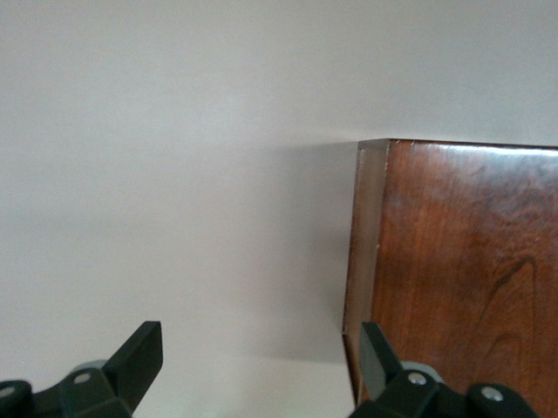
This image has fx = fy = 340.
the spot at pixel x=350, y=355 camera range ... 20in
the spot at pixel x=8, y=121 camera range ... 23in
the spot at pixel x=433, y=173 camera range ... 14in
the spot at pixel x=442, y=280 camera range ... 14in
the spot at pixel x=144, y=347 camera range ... 5in
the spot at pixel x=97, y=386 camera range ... 4in
